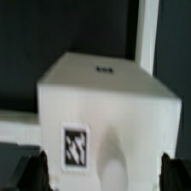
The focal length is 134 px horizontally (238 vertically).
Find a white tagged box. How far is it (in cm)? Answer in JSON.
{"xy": [102, 102], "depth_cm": 11.1}
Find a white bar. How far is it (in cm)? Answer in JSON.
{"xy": [149, 38], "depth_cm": 20.5}
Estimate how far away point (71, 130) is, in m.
0.114
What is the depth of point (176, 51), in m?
0.241
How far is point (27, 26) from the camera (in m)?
0.229
